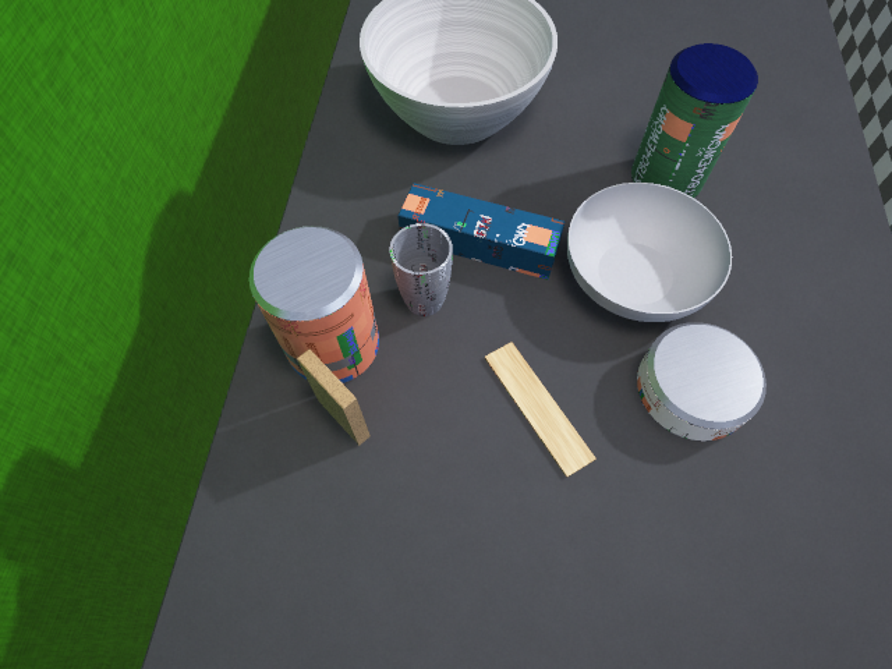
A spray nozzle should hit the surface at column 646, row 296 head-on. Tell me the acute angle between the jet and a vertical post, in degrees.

1 deg.

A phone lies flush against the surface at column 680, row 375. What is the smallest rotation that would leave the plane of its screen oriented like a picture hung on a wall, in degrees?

90 deg.

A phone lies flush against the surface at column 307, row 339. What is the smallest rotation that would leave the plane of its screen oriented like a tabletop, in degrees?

90 deg.

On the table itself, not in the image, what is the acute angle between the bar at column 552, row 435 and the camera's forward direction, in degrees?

30 deg.

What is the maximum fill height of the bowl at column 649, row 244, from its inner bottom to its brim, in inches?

1.6 in.

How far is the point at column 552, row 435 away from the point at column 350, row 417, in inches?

6.0 in.

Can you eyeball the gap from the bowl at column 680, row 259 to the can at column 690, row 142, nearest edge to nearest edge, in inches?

0.7 in.

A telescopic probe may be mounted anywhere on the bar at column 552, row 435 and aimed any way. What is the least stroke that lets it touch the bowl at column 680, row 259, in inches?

2.8 in.

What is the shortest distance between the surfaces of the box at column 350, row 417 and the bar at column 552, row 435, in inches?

4.2 in.

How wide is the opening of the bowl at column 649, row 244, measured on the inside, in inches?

4.9 in.

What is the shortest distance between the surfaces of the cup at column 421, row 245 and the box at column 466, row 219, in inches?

1.2 in.

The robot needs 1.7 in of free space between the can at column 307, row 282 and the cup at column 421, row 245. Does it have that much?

No.

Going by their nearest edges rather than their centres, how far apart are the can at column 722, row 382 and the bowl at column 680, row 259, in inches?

0.2 in.

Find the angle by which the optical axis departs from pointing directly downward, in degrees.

28 deg.

